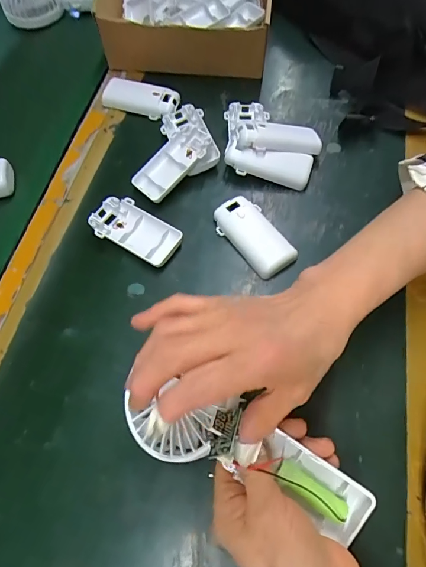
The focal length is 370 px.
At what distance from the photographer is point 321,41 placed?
51.5cm

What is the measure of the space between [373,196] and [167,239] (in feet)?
0.747

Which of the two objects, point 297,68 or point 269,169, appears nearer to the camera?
point 269,169

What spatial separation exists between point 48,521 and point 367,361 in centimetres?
28.2

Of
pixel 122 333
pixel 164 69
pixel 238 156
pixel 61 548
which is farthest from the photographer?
pixel 164 69

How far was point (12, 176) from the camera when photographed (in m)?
0.430

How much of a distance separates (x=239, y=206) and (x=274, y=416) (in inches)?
9.15

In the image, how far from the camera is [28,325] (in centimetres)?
34.7

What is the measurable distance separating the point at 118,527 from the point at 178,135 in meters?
0.377

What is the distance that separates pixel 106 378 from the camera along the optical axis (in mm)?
320

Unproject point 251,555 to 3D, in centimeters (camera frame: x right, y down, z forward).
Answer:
(2.1, 15.1, 20.4)

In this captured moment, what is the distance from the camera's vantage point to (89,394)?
31.5 centimetres

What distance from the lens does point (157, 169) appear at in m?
0.409

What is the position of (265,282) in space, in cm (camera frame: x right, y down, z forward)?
(5.1, -0.1, 35.9)

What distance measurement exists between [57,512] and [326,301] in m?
0.252

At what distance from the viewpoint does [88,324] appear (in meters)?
0.346

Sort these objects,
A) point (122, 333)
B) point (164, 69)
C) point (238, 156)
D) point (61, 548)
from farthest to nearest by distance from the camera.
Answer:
point (164, 69), point (238, 156), point (122, 333), point (61, 548)

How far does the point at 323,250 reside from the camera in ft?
1.228

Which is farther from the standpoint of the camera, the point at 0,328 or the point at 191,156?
the point at 191,156

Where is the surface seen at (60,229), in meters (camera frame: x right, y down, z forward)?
(-0.160, -0.057, 0.388)

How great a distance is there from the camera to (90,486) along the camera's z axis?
28.6 centimetres

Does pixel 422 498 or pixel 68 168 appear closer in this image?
pixel 422 498

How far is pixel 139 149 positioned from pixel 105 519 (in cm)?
37.8
